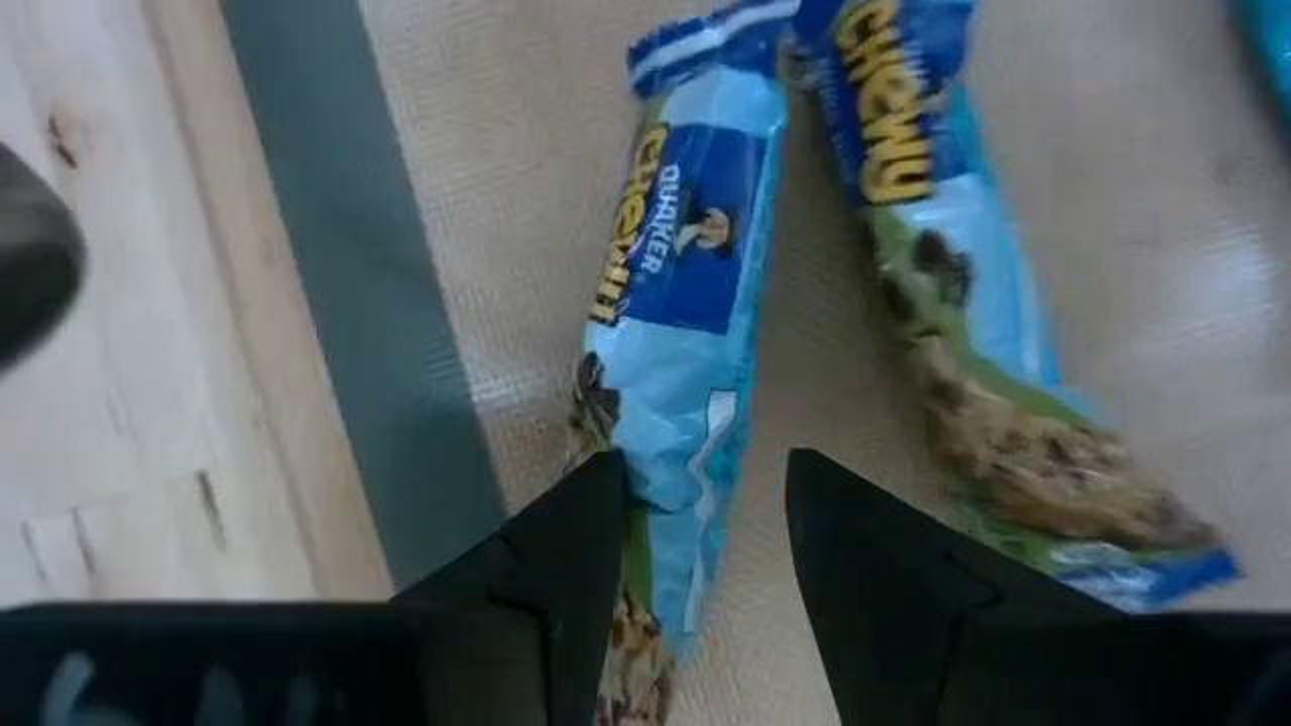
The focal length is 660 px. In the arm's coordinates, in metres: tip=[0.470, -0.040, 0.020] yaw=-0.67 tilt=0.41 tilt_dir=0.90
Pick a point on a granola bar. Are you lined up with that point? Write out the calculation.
Granola bar: pixel (676, 404)
Going straight down, the gripper lands at: (710, 483)
Gap right in the picture ≈ -0.006 m
Gap up in the picture ≈ 0.013 m
Picture right, in the arm's axes = (cos(yaw), sin(yaw)) = (cos(-0.67), sin(-0.67)) = (0.784, -0.621)
Picture up, in the arm's axes = (-sin(yaw), cos(yaw)) = (0.621, 0.784)
Move = gap right × picture right + gap up × picture up = -0.006 × (0.784, -0.621) + 0.013 × (0.621, 0.784) = (0.003, 0.014) m
Goal = tip + move = (0.470, -0.040) + (0.003, 0.014) = (0.473, -0.026) m
Length of the move = √(0.003² + 0.014²) = 0.014 m
Lined up (within 0.02 m)? 0.014 < 0.02, so yes
